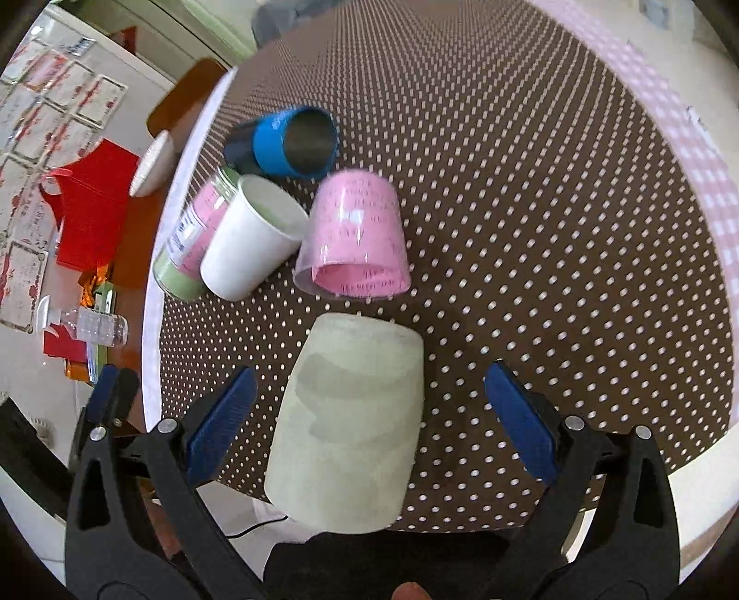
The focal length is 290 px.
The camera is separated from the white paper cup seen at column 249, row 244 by 7 in.
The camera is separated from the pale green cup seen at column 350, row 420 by 4 in.
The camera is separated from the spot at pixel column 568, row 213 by 6 in.
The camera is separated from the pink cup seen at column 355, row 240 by 6 in.
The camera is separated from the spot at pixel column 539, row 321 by 6 in.
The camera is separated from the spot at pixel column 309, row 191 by 10 in.
